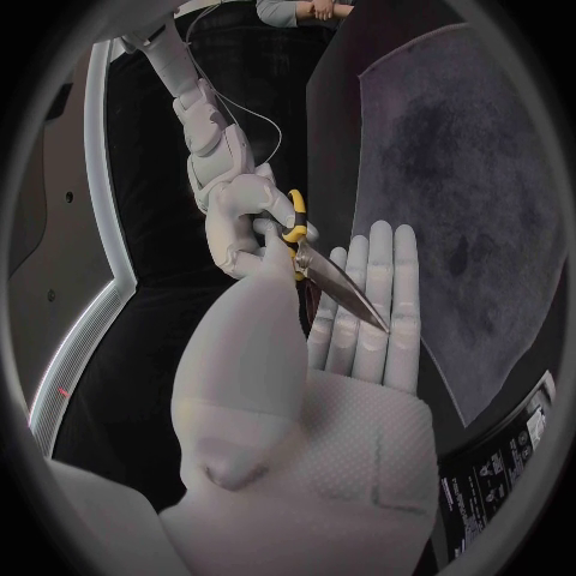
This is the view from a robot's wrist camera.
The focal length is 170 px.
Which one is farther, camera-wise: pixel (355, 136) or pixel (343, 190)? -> pixel (343, 190)
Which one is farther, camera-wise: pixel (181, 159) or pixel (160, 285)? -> pixel (160, 285)
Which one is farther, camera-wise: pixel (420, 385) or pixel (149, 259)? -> pixel (149, 259)
